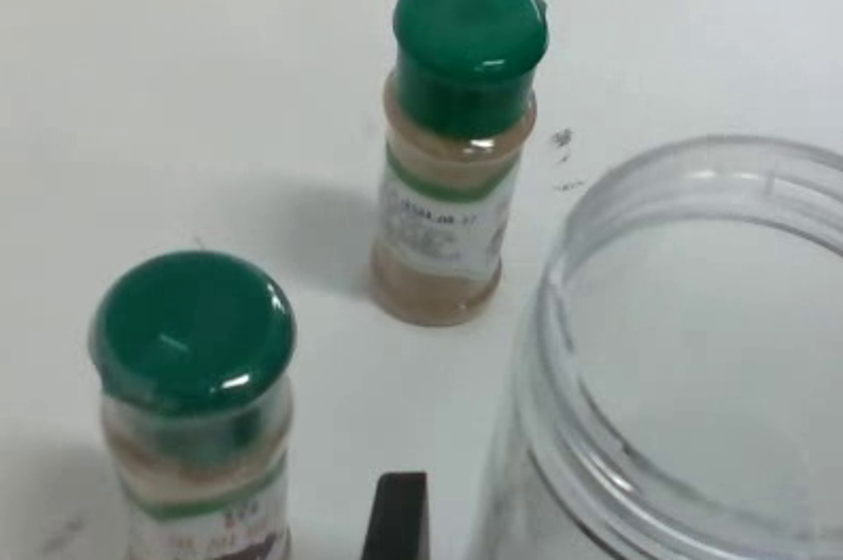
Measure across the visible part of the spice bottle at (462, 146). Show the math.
Actual size ≈ 3.4 cm
Endpoints: (387, 137), (522, 154)
Size in the image = √((522 − 387)² + (154 − 137)²) = 136 px
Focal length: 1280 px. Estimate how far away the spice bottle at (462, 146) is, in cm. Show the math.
Depth = focal length × actual size ÷ size in the image = 1280 × 3.4 ÷ 136 = 32.0 cm
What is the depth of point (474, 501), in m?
0.340
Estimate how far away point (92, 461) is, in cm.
33.3
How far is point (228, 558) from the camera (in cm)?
28.5
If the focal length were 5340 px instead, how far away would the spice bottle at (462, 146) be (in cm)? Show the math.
Depth = focal length × actual size ÷ size in the image = 5340 × 3.4 ÷ 136 = 133.5 cm
